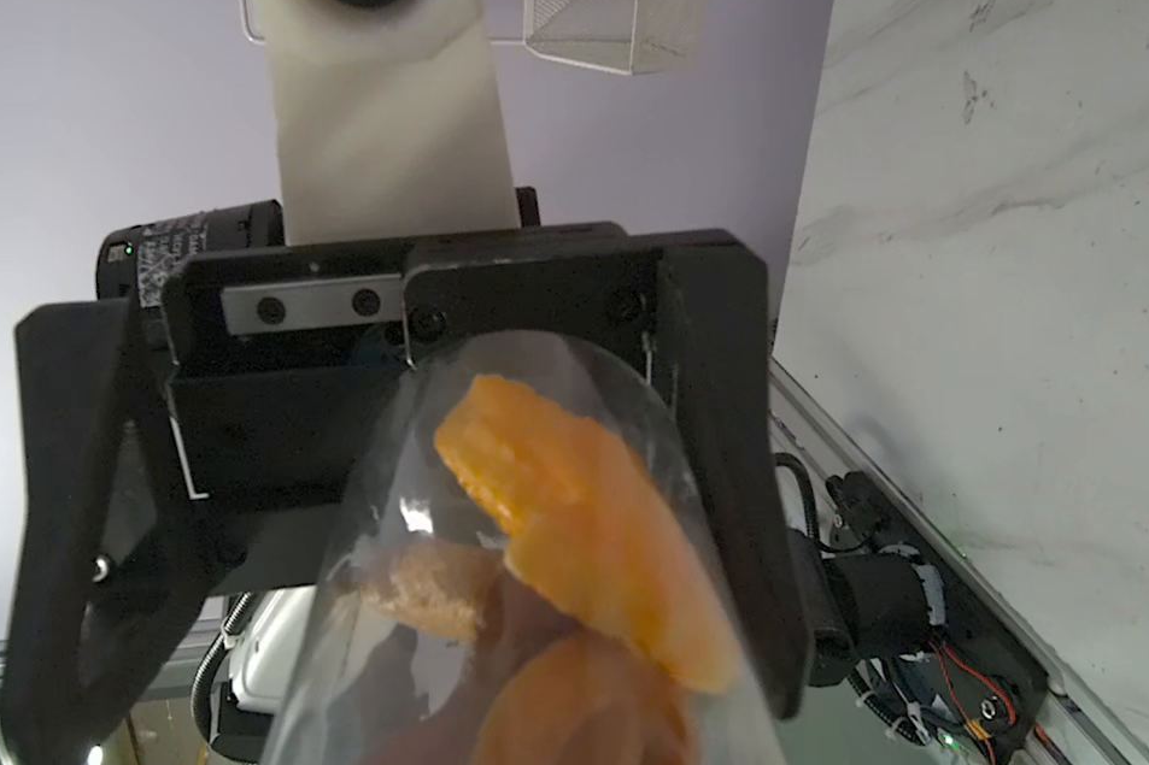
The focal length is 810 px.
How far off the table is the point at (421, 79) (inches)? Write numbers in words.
thirteen inches
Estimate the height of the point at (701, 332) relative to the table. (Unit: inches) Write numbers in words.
eleven inches
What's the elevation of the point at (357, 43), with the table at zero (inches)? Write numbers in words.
fourteen inches
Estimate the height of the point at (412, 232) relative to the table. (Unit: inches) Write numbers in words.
thirteen inches
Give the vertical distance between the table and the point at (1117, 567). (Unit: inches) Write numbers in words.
zero inches
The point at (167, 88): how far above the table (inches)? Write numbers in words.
twenty inches
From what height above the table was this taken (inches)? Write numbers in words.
fourteen inches
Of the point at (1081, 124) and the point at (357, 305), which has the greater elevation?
the point at (357, 305)
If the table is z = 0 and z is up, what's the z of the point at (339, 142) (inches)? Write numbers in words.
fourteen inches
